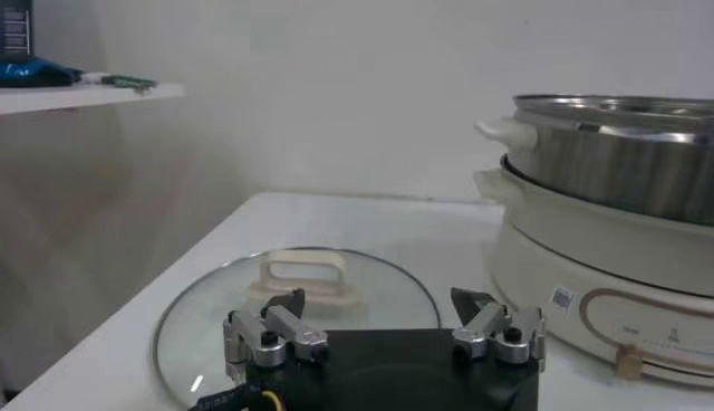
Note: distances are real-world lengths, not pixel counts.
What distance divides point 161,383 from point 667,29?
2.792 ft

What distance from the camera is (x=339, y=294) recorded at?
0.381 meters

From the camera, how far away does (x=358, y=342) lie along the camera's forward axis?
0.548ft

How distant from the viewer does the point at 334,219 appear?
2.137 ft

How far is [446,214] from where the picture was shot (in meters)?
0.685

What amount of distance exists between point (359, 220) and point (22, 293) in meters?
1.013

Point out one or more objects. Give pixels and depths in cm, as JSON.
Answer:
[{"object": "cover", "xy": [304, 260], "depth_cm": 36.8}]

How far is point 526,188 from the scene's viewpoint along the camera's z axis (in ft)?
1.171

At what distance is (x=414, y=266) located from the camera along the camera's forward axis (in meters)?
0.503

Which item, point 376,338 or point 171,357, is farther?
point 171,357

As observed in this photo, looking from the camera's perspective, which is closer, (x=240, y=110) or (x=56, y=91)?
(x=56, y=91)

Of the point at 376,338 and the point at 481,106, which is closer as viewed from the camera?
the point at 376,338

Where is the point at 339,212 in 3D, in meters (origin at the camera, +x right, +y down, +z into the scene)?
(-0.032, 0.002, 0.686)

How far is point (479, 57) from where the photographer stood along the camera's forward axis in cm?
64.7

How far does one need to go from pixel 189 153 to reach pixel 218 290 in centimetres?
46.9

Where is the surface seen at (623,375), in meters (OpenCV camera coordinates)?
(0.225, 0.139, 0.309)

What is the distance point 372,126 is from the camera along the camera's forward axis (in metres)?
0.718

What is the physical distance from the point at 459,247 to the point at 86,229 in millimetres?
893
